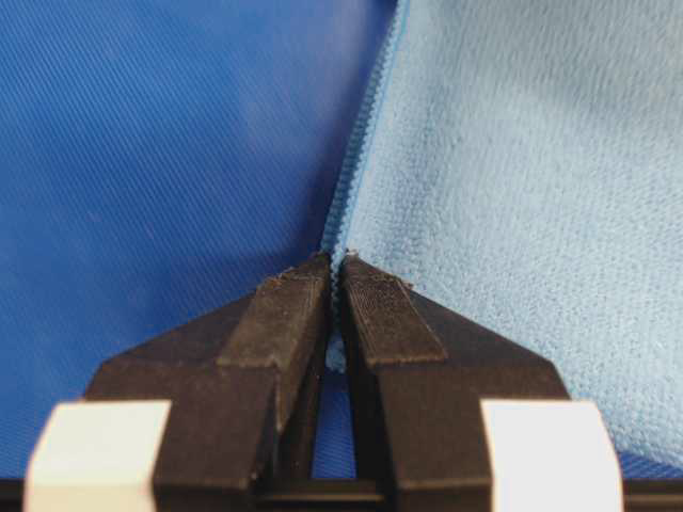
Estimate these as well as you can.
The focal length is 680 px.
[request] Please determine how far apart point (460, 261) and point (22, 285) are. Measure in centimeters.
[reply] 10.3 centimeters.
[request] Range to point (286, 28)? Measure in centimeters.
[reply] 17.3 centimeters.
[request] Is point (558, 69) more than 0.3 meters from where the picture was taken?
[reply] No.
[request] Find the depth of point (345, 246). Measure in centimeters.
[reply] 14.1 centimeters.
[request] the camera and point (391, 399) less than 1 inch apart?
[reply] No.
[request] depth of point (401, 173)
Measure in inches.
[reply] 6.0 inches.
